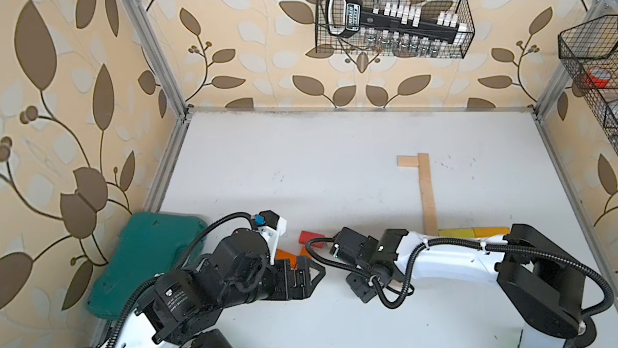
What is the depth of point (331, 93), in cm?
121.9
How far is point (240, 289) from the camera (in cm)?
55.6
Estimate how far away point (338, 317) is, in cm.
84.4
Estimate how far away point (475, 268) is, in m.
0.513
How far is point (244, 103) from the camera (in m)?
1.253
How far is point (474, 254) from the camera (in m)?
0.518
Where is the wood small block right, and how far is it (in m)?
(404, 161), 1.092 m
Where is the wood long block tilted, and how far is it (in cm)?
(425, 175), 106.3 cm
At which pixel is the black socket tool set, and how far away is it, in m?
(346, 15), 0.873 m
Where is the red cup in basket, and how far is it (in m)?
(598, 77), 0.819 m
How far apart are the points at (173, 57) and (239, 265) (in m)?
0.807
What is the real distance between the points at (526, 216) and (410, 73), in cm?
51.9
